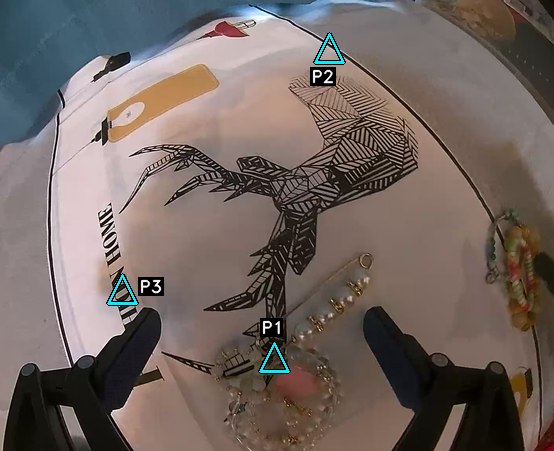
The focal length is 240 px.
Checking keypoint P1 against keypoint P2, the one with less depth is keypoint P1.
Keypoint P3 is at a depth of 12.2 centimetres.
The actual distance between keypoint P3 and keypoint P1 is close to 9.9 centimetres.
